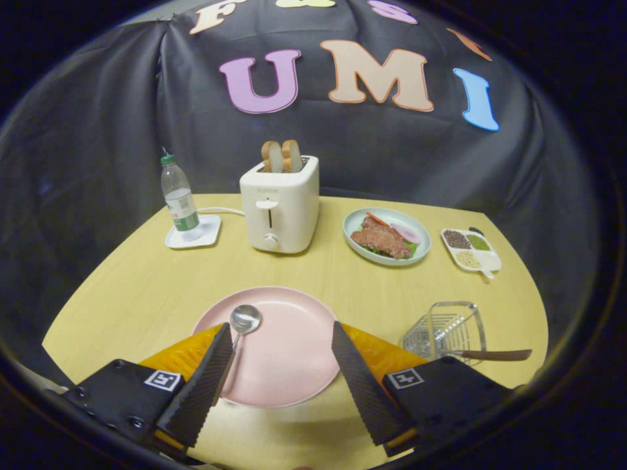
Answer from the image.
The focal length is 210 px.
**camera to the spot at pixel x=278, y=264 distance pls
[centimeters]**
41 cm

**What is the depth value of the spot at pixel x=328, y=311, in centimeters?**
29 cm

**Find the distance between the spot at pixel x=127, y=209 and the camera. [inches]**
26 in

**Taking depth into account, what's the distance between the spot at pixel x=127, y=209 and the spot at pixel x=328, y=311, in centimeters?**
94 cm

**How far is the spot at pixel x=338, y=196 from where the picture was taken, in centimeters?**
79 cm

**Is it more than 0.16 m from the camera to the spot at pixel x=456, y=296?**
yes

